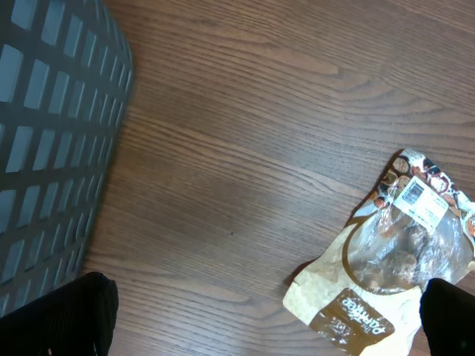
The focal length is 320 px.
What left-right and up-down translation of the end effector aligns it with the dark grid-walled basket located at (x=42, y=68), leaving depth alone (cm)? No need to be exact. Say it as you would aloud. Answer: Left by thirteen centimetres, then up by five centimetres
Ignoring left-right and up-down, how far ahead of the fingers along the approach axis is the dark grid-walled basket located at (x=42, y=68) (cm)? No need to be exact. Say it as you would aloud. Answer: Twelve centimetres
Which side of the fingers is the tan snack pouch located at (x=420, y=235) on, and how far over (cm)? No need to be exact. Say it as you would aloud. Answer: Right by seventeen centimetres
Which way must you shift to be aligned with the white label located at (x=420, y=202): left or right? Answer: Right
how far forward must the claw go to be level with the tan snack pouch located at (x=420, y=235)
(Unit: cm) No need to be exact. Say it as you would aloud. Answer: Twenty-one centimetres
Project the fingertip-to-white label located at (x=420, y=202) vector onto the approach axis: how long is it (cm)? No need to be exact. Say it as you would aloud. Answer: Twenty-three centimetres
